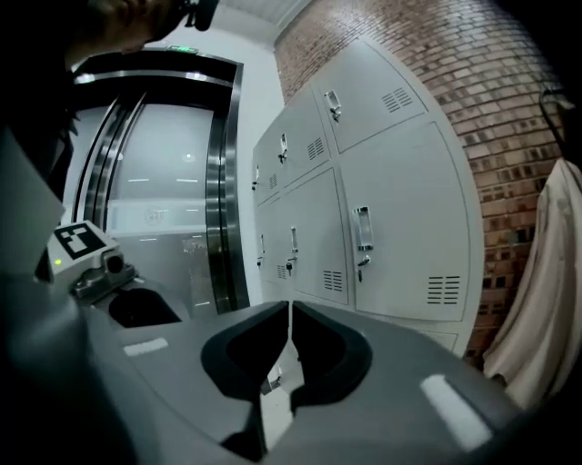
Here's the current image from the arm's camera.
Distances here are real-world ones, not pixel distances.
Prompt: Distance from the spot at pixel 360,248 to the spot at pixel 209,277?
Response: about 927 mm

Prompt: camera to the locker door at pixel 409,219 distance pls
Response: about 234 mm

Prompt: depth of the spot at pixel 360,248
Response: about 328 mm

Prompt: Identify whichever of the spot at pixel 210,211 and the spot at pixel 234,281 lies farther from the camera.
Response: the spot at pixel 210,211

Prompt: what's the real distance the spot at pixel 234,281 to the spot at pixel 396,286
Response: about 750 mm

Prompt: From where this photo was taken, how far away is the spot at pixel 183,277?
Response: about 741 mm

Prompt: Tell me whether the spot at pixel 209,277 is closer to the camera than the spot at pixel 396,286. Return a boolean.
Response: false

